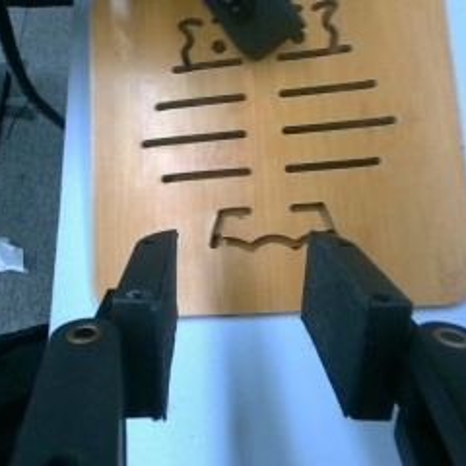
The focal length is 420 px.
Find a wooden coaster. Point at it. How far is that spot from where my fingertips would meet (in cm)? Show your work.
Where the fingertips would meet: pixel (233, 257), depth ≈ 11.2 cm
Wooden coaster: pixel (255, 152), depth ≈ 16.3 cm
Ahead = object depth - fingertip depth = 16.3 - 11.2 = 5.1 cm
Right of the fingertips ≈ 1.3 cm
Down from the fingertips ≈ -3.8 cm
Straight-line distance = √(ahead² + right² + down²) = √(5.1² + 1.3² + (-3.8)²) = 6.5 cm
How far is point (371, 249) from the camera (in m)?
0.151
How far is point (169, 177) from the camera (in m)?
0.167
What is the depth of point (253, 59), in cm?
16.4
